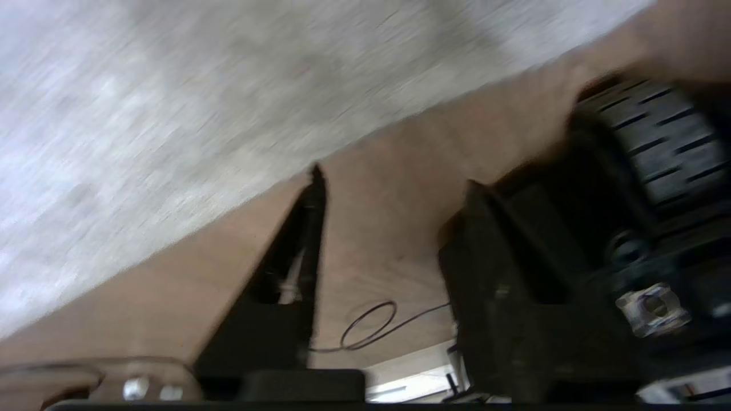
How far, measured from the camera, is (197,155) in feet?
1.072

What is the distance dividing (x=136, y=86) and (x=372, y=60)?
17.0cm

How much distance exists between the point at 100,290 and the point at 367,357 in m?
0.882

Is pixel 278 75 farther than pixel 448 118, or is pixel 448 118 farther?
pixel 448 118

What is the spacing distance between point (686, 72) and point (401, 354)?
45.26 inches

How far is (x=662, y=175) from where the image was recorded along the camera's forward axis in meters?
0.287

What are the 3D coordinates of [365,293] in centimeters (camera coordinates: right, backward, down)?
(-0.2, -72.1, 15.8)

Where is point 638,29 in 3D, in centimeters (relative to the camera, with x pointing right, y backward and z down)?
(24.8, -33.3, -16.6)

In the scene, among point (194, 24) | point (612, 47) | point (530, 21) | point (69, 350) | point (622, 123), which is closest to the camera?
point (194, 24)

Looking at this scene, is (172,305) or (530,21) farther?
(172,305)

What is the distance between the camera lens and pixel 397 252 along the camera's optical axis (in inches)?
23.84

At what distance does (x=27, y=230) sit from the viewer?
0.360 meters

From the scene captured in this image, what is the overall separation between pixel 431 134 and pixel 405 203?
12.4 centimetres

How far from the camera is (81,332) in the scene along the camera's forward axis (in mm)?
597

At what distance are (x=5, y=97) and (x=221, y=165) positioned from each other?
0.488 feet

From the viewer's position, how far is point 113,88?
0.256 metres

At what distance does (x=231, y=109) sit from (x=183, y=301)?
0.412 m

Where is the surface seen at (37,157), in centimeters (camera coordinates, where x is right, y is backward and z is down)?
(-26.0, -29.0, -4.4)

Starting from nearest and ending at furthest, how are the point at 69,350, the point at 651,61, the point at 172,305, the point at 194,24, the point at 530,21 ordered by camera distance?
the point at 194,24 < the point at 530,21 < the point at 651,61 < the point at 172,305 < the point at 69,350

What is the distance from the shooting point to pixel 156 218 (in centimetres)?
39.1

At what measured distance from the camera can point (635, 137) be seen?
295mm

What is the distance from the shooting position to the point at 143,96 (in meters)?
0.267

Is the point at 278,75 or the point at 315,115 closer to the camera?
the point at 278,75
